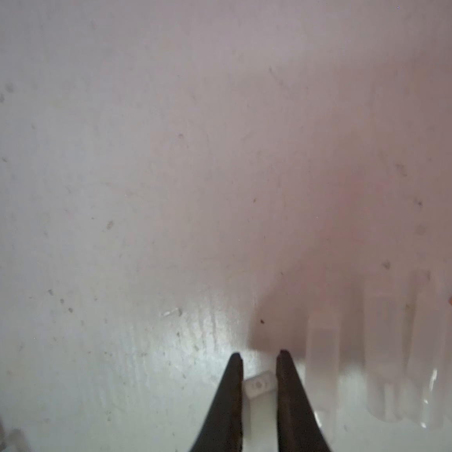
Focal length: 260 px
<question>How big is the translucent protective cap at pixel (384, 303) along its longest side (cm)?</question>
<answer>5.6 cm.</answer>
